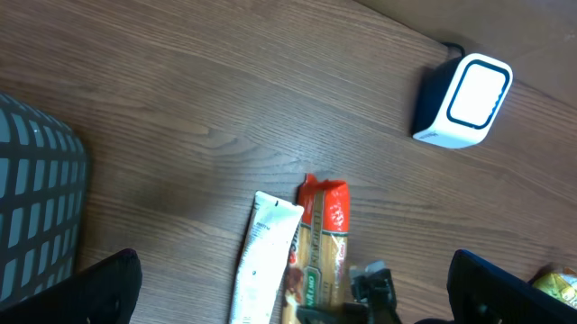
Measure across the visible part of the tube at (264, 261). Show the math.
Actual size: about 5.8 cm
Opposite edges: (241, 256), (284, 266)
Apparent size = sqrt((284 - 241)^2 + (266 - 256)^2) = 44 px
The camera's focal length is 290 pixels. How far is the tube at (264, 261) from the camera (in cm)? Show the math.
Depth = focal length * actual size / apparent size = 290 * 5.8 / 44 = 38.2 cm
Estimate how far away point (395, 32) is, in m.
0.449
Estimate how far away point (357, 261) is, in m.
0.437
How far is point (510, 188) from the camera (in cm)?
50.3
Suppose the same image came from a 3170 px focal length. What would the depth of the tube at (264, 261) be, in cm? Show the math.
Depth = focal length * actual size / apparent size = 3170 * 5.8 / 44 = 417.9 cm
